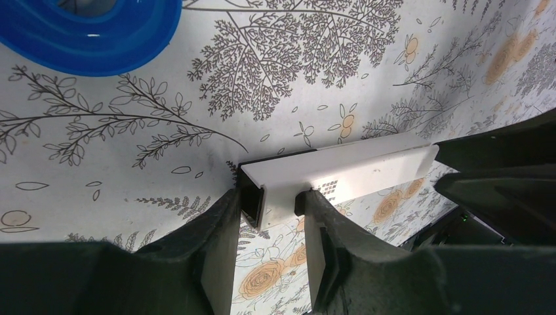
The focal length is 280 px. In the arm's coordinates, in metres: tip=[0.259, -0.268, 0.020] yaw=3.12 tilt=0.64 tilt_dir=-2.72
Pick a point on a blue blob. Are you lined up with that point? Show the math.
Blue blob: pixel (99, 46)
Spot straight below the gripper: (275, 195)
Gap right in the picture ≈ -0.057 m
Gap up in the picture ≈ 0.083 m
Picture right, in the arm's axes = (cos(yaw), sin(yaw)) = (cos(3.12), sin(3.12)) = (-1.000, 0.022)
Picture up, in the arm's axes = (-sin(yaw), cos(yaw)) = (-0.022, -1.000)
Move = gap right × picture right + gap up × picture up = -0.057 × (-1.000, 0.022) + 0.083 × (-0.022, -1.000) = (0.055, -0.084) m
Target = tip + move = (0.259, -0.268) + (0.055, -0.084) = (0.314, -0.352) m
Distance to move = √(0.055² + (-0.084)²) = 0.100 m
Lined up (within 0.02 m)? 0.100 ≥ 0.02, so no
